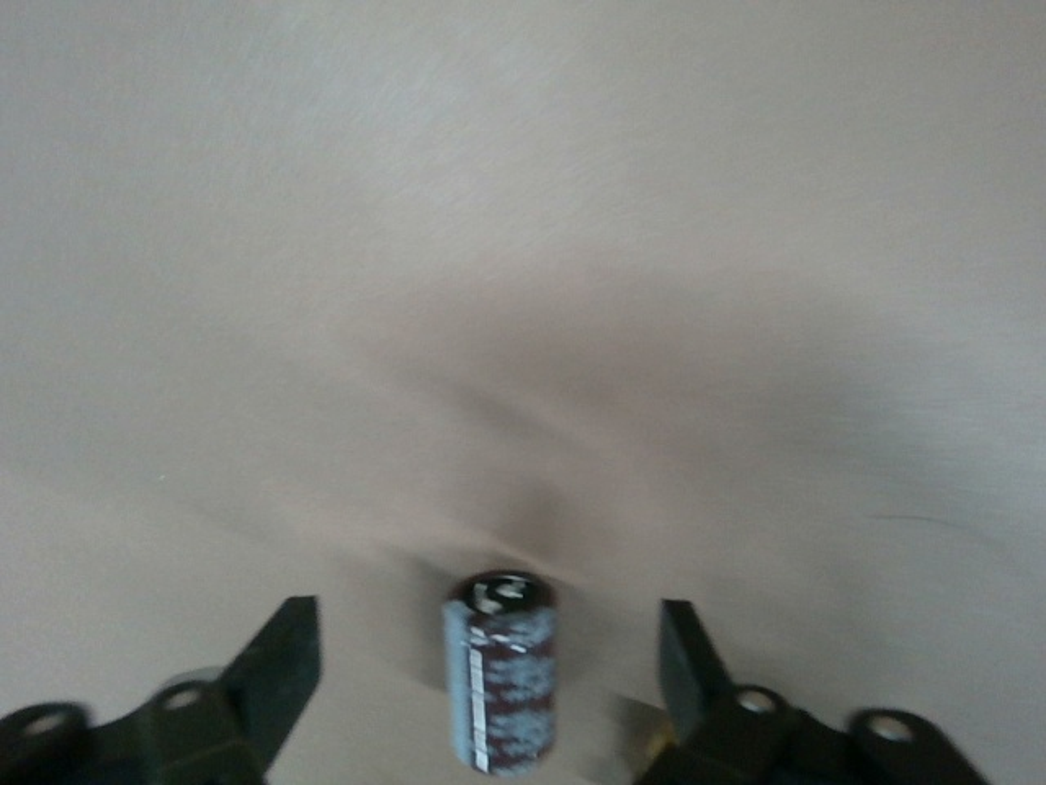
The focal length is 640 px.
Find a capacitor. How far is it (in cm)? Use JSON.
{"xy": [499, 614], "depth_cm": 16.7}
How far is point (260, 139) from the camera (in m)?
0.171
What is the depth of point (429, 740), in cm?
20.5
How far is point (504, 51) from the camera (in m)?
0.160
